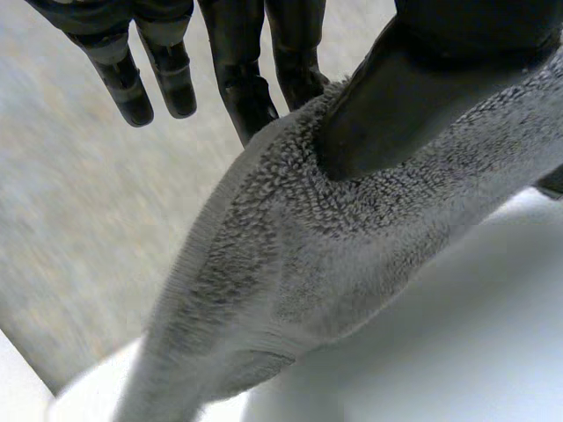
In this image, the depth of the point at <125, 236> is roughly 63.2 centimeters.
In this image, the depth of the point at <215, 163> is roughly 67.4 centimeters.
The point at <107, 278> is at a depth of 63.0 centimeters.
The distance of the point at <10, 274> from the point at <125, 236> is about 19.1 centimeters.
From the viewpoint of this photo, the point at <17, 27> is 55.0 centimeters away.
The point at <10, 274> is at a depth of 58.0 centimeters.
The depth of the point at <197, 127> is 65.7 centimeters.
